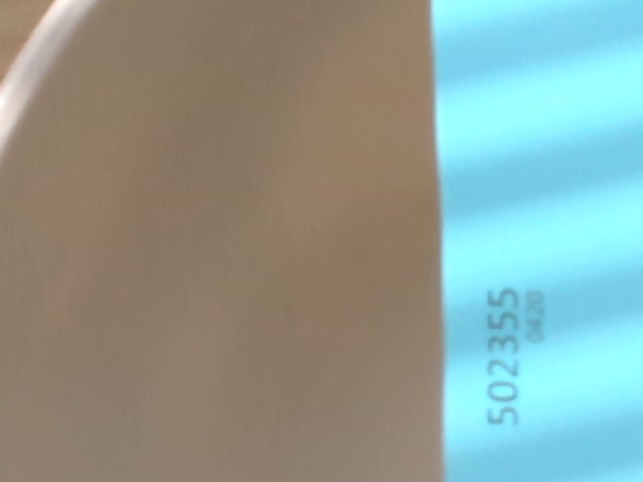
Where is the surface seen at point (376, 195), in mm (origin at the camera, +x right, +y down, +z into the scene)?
(9, -8, 209)

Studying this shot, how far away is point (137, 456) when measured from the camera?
0.186 m

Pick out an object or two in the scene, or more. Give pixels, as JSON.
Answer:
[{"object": "serrated blade", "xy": [611, 221]}]

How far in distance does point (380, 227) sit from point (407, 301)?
0.050ft

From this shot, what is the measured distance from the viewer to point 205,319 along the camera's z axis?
19.7cm

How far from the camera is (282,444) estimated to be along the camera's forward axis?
21.2cm

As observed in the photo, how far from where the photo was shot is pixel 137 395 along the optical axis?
0.609 feet

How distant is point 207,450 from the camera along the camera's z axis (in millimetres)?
201

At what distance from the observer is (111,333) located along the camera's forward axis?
177 millimetres

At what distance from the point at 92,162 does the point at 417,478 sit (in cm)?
9.2

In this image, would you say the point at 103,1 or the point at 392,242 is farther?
the point at 392,242

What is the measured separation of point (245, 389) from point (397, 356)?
2.9 cm

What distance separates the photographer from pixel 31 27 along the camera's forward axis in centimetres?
22.8

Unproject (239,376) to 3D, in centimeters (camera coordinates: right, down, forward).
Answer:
(-1.4, 2.3, 20.6)

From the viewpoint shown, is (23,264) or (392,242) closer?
(23,264)

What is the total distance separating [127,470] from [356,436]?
0.156 ft

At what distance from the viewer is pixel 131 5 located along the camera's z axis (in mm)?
146
